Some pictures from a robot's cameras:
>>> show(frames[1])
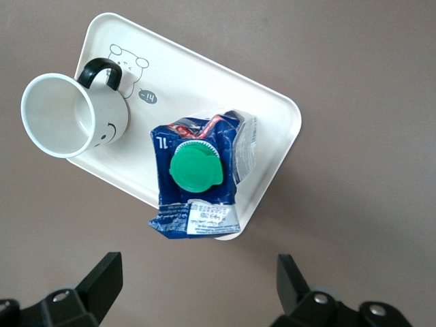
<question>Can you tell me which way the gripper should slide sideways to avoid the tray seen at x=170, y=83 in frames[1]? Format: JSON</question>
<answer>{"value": "right"}</answer>
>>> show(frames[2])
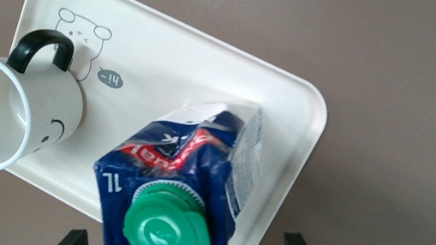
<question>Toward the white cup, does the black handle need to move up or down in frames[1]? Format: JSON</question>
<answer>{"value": "down"}</answer>
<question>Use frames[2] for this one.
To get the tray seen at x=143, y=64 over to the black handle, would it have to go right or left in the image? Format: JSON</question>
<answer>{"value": "left"}</answer>
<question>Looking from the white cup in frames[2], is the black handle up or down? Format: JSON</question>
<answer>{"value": "up"}</answer>
